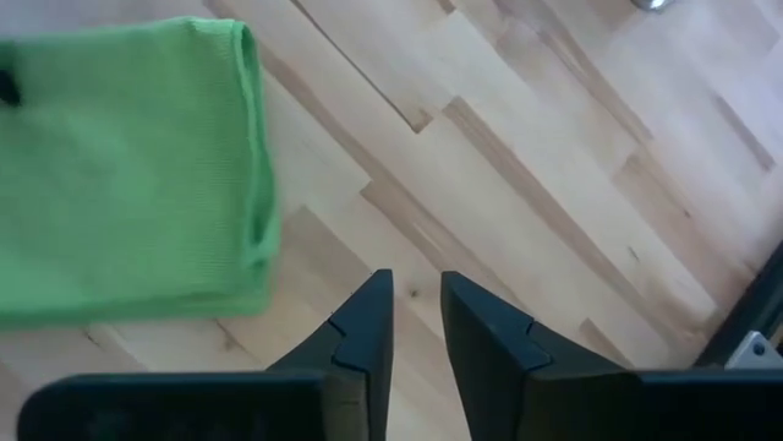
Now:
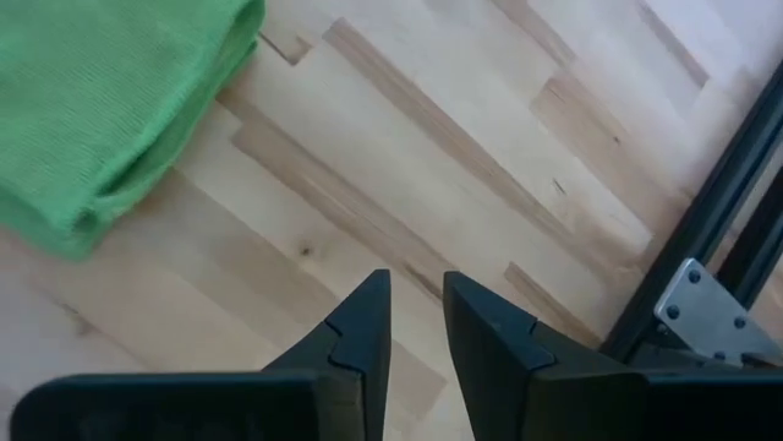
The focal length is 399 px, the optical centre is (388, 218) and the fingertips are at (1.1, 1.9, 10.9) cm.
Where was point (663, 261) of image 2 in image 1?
[727, 330]
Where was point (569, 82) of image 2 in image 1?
[646, 160]
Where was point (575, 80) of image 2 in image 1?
[652, 158]
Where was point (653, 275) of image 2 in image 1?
[717, 341]
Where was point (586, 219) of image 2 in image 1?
[656, 284]
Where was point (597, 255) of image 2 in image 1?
[665, 318]
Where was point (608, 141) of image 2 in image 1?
[680, 215]
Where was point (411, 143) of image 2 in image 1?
[507, 204]
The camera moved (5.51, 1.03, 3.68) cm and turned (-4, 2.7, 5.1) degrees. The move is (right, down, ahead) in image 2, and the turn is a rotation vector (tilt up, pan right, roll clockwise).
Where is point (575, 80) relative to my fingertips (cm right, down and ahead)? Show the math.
Match in image 1: (652, 158)
Lens distortion: small
With the camera's turn undone = (652, 158) rotated by (4, -2.7, -5.1) degrees = (622, 109)
Shift in x = 622 − 575 = 47 px
Pixels from centre = 622 − 388 = 234 px
Depth = (focal length × move right − pixels from centre × move ahead) / shift = (399 × 5.51 − 234 × 3.68) / 47 = (2198.49 − 861.12) / 47 = 1337.37 / 47 = 28.5 cm
Right of the camera ≈ 13.5 cm
Down from the camera ≈ -10.0 cm
From the fingertips = (right, down, depth) − fingertips = (13.5, -10.0, 28.5) − (1.1, 1.9, 10.9) = (12.4, -11.9, 17.6) cm
Is that point where the fingertips would close? no
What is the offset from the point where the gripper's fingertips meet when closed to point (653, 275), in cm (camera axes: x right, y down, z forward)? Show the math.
Match in image 1: (717, 341)
Lens distortion: small
With the camera's turn undone = (717, 341) rotated by (4, -2.7, -5.1) degrees = (690, 280)
Shift in x = 690 − 653 = 37 px
Pixels from centre = 690 − 388 = 302 px
Depth = (focal length × move right − pixels from centre × move ahead) / shift = (399 × 5.51 − 302 × 3.68) / 37 = (2198.49 − 1111.36) / 37 = 1087.13 / 37 = 29.4 cm
Right of the camera ≈ 19.8 cm
Down from the camera ≈ 4.2 cm
From the fingertips = (right, down, depth) − fingertips = (19.8, 4.2, 29.4) − (1.1, 1.9, 10.9) = (18.7, 2.3, 18.5) cm
Is that point where the fingertips would close? no
